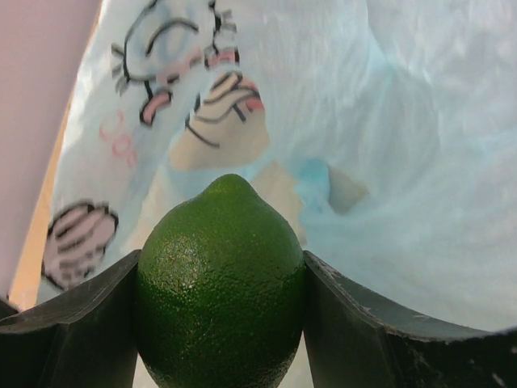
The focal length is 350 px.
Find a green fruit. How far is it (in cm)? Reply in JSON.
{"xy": [220, 295], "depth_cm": 9.9}
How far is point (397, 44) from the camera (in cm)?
25.0
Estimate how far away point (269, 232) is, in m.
0.112
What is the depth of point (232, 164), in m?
0.325
